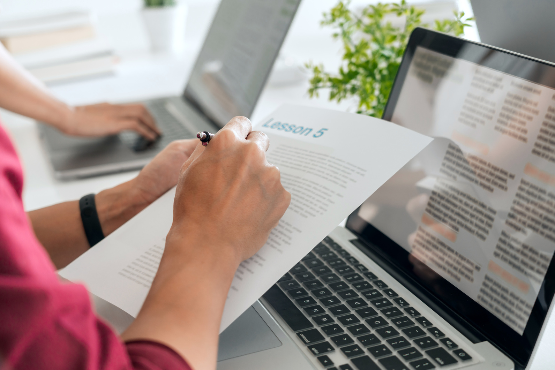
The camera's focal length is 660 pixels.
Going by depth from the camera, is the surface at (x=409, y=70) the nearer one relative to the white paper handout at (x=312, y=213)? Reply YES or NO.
NO.
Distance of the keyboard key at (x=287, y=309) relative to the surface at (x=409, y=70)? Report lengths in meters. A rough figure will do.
0.24 m.
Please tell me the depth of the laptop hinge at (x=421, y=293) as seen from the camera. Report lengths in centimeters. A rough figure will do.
53 cm.
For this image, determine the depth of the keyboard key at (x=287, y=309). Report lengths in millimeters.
517 mm.
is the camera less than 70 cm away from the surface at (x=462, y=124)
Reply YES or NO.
YES.
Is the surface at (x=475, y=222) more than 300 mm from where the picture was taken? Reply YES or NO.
YES.
